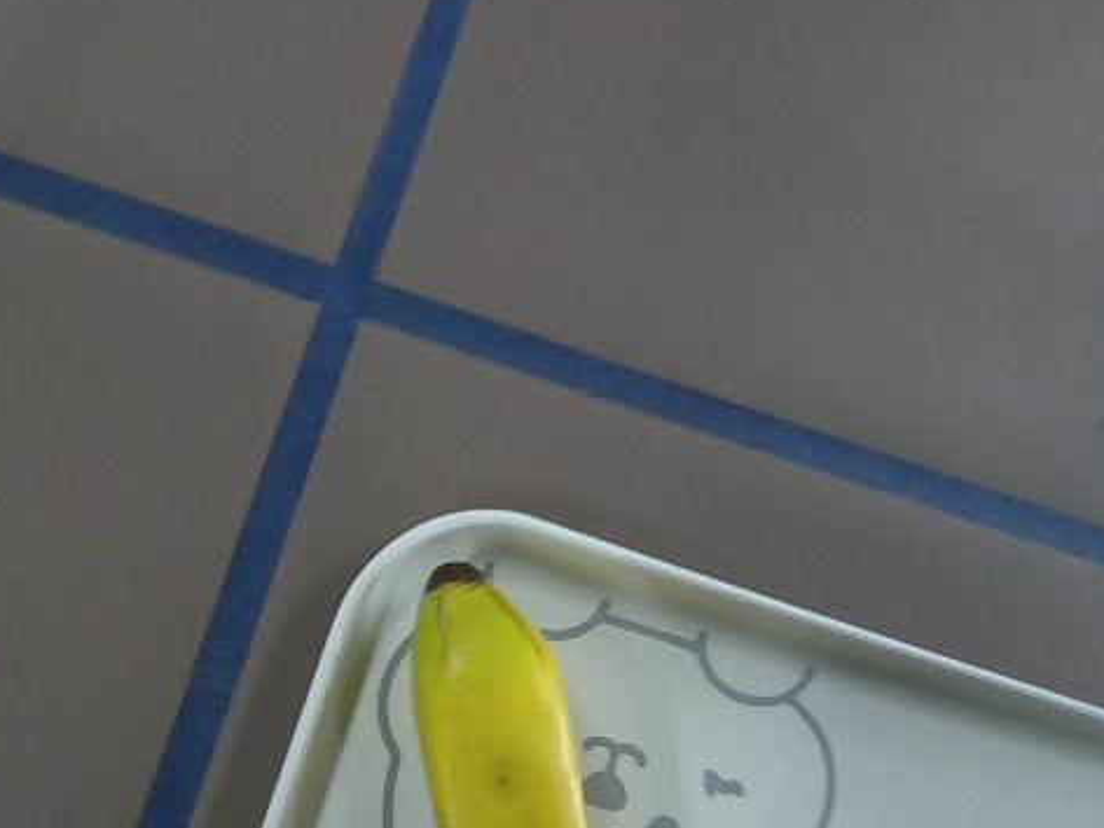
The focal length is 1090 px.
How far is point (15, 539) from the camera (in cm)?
23.4
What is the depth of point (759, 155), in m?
0.287
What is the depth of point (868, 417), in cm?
28.3
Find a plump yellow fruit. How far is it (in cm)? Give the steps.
Position in the image: (487, 684)
Edge pixels: (428, 787), (576, 761)
Span in the image = sqrt((576 - 428)^2 + (787 - 761)^2) = 150 px
Actual span ≈ 2.9 cm
Depth = focal length * actual span / span in the image = 1090 * 2.9 / 150 = 21.1 cm
